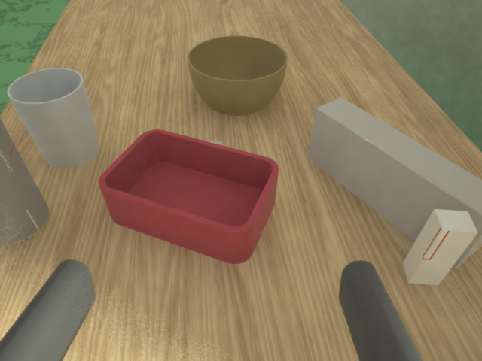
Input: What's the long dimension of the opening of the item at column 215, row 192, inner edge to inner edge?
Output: 123 millimetres.
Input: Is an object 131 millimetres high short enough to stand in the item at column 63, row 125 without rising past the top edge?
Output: No.
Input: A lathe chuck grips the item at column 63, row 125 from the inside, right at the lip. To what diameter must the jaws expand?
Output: 60 millimetres.
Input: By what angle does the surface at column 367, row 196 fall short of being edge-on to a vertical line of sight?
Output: 0°.
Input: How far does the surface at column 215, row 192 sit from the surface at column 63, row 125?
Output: 148 millimetres.
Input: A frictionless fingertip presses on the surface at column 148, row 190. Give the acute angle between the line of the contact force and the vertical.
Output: 0°.
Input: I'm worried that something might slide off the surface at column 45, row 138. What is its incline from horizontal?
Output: 86°.
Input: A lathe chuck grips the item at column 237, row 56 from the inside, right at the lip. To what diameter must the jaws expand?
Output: 112 millimetres.
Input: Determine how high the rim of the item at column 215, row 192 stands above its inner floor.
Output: 36 millimetres.
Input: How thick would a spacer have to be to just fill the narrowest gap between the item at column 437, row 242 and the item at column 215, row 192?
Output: 112 millimetres.
